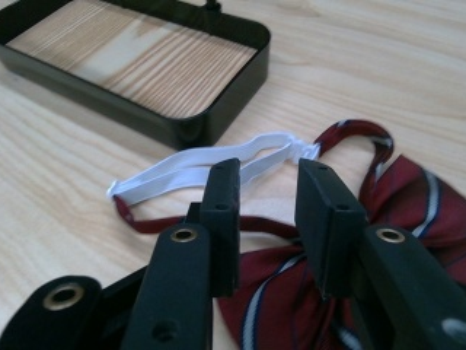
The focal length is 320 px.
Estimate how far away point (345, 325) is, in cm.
12.5
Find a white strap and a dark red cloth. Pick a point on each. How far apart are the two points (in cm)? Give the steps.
White strap: pixel (182, 171), depth ≈ 17.2 cm
Dark red cloth: pixel (278, 314), depth ≈ 12.6 cm
Gap in the image plane ≈ 7.4 cm
Depth gap = 17.2 − 12.6 = 4.6 cm
Straight-line distance = √(gap in the image plane² + depth gap²) = √(7.4² + 4.6²) = 8.7 cm
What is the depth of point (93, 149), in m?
0.20
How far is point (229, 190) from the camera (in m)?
0.09
